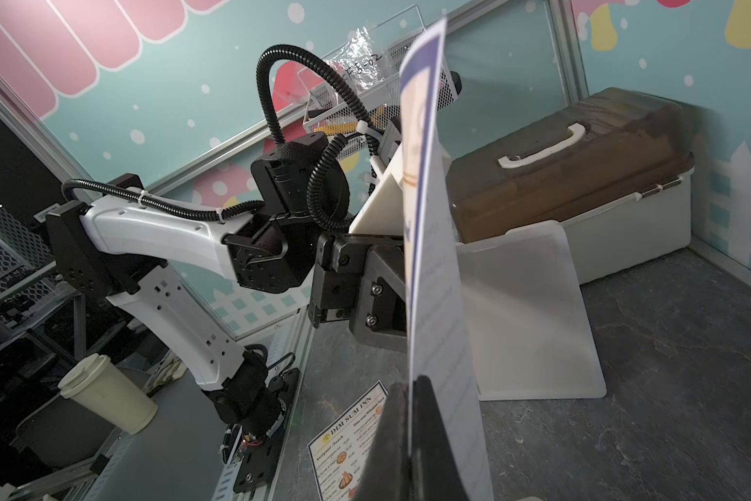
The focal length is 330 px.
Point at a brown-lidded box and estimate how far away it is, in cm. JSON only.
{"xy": [555, 170], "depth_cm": 45.5}
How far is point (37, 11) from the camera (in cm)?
57.9
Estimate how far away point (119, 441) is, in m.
0.764
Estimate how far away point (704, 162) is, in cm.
46.0
